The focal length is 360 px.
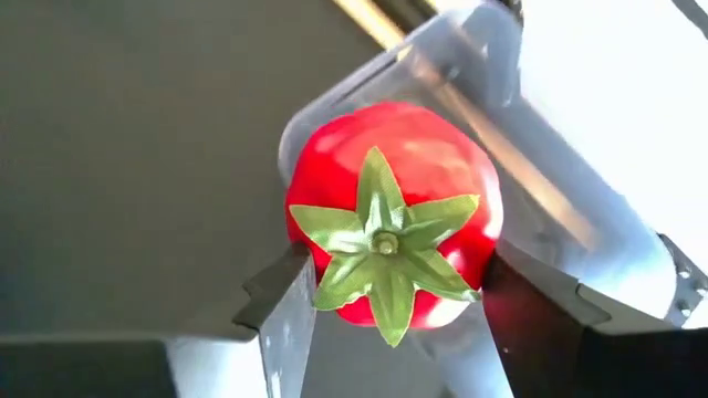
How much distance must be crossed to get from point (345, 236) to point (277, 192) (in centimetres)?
16.3

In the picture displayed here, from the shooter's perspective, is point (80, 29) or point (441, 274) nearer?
point (441, 274)

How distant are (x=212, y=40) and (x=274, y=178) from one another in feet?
0.328

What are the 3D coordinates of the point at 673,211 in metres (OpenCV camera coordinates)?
(0.259, 0.010, 0.289)

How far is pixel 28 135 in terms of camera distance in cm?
22.0

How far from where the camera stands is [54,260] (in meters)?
0.221

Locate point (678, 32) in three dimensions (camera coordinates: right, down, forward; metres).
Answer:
(0.266, -0.137, 0.293)

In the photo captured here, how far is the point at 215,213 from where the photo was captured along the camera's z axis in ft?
0.776

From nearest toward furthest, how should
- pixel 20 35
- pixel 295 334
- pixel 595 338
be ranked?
1. pixel 595 338
2. pixel 295 334
3. pixel 20 35

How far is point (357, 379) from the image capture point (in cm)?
25.0

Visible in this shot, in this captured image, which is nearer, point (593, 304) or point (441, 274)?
point (593, 304)

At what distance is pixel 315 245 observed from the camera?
0.312 ft

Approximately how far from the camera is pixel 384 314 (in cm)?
9.1

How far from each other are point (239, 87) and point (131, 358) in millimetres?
231

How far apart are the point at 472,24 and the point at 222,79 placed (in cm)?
17.3

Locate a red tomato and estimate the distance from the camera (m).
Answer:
[389,210], 0.085 m

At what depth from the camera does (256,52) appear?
241 mm

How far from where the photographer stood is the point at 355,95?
248 mm
